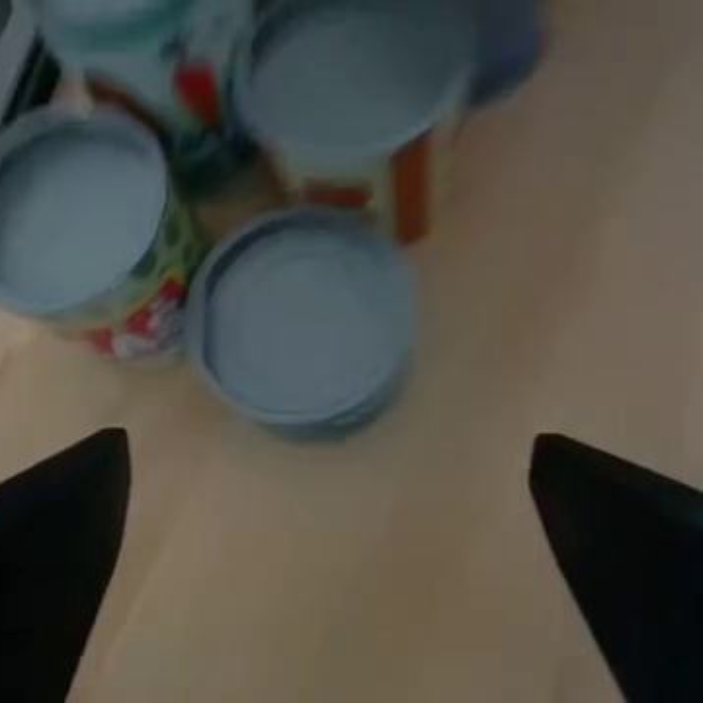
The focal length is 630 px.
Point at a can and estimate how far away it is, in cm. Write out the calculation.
Location: (77, 243)
Endpoints: (52, 322), (142, 127)
Span in pixels = sqrt((142 - 52)^2 + (322 - 127)^2) = 215 px
True span: about 5.8 cm
Distance = focal length * true span / span in pixels = 630 * 5.8 / 215 = 17.0 cm
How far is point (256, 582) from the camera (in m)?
0.18
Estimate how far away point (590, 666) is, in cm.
16.2
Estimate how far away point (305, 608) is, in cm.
17.9
